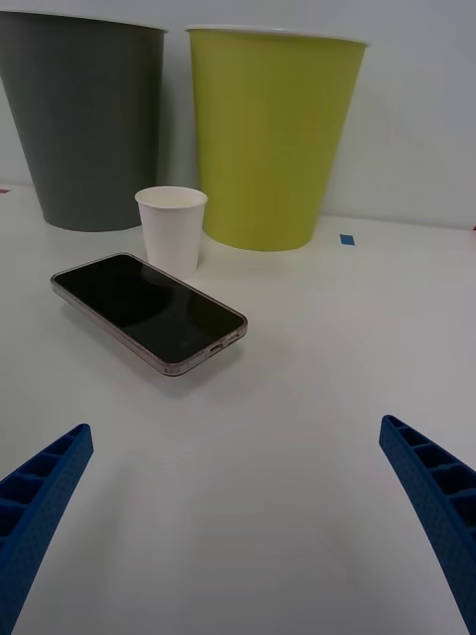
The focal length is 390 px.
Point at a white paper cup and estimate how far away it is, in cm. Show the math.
Position in the image: (173, 225)
Edges: (143, 227), (200, 235)
Size in the image = √((200 − 143)² + (235 − 227)²) = 58 px
True size ≈ 5.8 cm
Distance from the camera = focal length × true size / size in the image = 390 × 5.8 / 58 = 39.0 cm
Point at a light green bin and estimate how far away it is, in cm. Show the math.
Position in the image: (270, 126)
Edges: (248, 248), (278, 29)
Size in the image = √((278 − 248)² + (248 − 29)²) = 221 px
True size ≈ 22.8 cm
Distance from the camera = focal length × true size / size in the image = 390 × 22.8 / 221 = 40.2 cm
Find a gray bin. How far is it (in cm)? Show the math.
Position in the image: (86, 115)
Edges: (71, 229), (82, 18)
Size in the image = √((82 − 71)² + (229 − 18)²) = 211 px
True size ≈ 22.9 cm
Distance from the camera = focal length × true size / size in the image = 390 × 22.9 / 211 = 42.3 cm
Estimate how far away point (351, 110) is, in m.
0.553
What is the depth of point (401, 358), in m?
0.329
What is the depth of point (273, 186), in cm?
44.8
